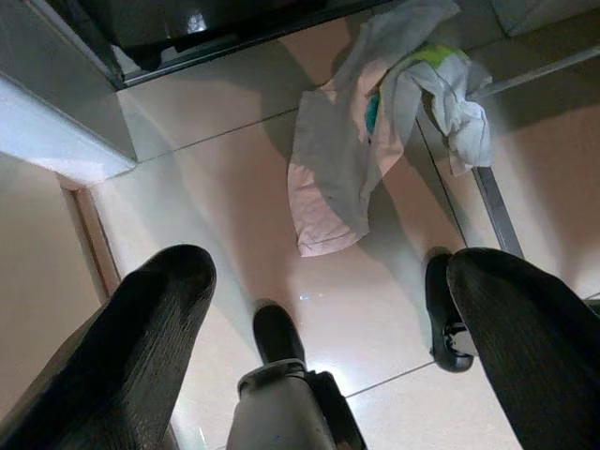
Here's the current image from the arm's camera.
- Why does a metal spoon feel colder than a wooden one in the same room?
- Metal conducts heat away from your hand faster than wood does.
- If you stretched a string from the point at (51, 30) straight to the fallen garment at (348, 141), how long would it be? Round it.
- 42 cm
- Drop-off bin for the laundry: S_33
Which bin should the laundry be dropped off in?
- The laundry should go in bin S_33.
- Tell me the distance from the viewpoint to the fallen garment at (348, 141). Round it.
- 63 cm
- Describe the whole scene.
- The camera looks down at a floor of pale, shiny tiles with several shadows across it. A crumpled pale cloth with pink and bright green areas lies on the tiles, near a dark glossy surface at the top. Black textured parts come in from the left and right, and a grey and black device is at the bottom.
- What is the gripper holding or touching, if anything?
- The gripper is not holding or touching anything.
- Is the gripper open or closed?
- Wide open
